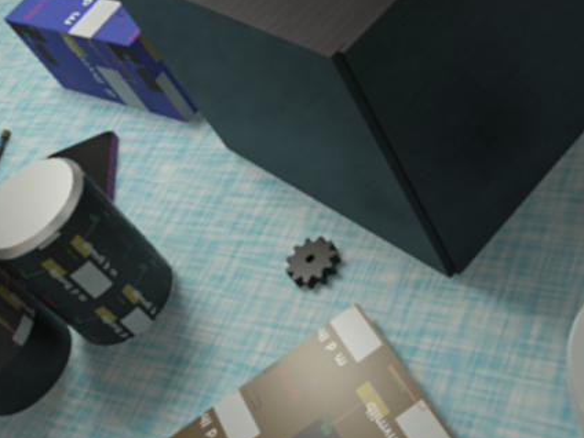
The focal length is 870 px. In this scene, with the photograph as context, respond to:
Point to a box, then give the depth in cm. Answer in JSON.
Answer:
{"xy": [98, 53], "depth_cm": 67.8}

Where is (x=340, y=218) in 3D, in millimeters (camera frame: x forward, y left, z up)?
(555, -31, 0)

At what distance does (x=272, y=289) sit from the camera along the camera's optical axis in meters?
0.543

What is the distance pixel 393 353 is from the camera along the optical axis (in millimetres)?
461

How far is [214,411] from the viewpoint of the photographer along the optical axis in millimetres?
490

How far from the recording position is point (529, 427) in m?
0.415

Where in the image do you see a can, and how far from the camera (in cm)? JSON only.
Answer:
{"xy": [75, 252], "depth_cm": 50.8}

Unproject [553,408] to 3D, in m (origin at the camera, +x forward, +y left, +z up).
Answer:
(0.416, -0.127, -0.092)

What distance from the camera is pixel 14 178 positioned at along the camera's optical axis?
1.765 ft

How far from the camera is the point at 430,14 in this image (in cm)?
39.2

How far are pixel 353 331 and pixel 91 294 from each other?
162mm

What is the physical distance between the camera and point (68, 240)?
502mm

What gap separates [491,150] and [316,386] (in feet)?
0.518

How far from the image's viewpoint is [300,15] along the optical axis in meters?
0.399
